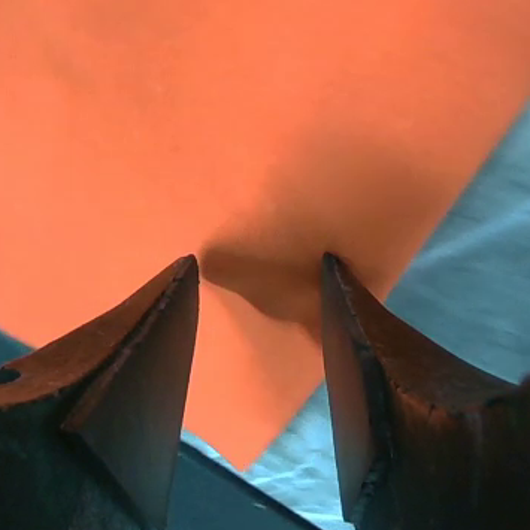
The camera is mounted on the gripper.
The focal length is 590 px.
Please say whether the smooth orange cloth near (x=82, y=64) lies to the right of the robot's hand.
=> No.
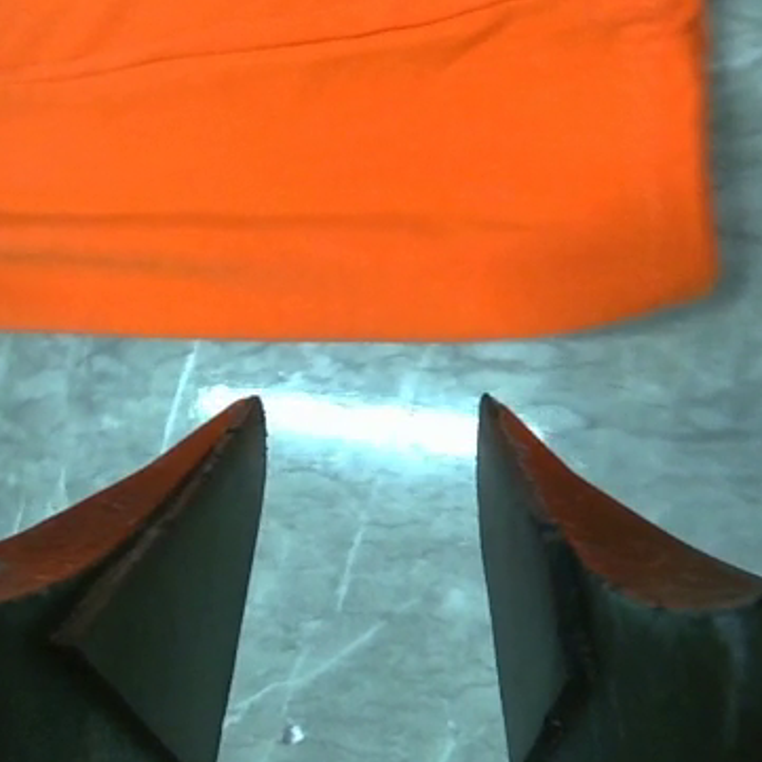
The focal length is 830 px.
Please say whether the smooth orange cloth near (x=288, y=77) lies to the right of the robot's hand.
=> No.
